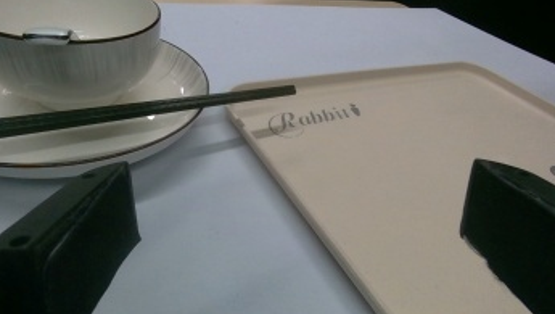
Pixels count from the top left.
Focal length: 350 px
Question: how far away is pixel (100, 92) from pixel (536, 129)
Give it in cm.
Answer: The estimated distance from pixel (100, 92) to pixel (536, 129) is 42.1 centimetres.

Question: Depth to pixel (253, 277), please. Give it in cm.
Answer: From the viewpoint of this photo, pixel (253, 277) is 17.8 centimetres away.

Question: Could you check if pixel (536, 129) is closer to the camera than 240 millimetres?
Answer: No

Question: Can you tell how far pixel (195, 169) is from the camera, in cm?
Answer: Pixel (195, 169) has a depth from the camera of 22.7 centimetres.

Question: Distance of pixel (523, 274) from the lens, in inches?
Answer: Relative to the camera, pixel (523, 274) sits at a depth of 3.0 inches.

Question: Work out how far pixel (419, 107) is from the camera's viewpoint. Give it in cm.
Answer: Relative to the camera, pixel (419, 107) sits at a depth of 36.0 centimetres.

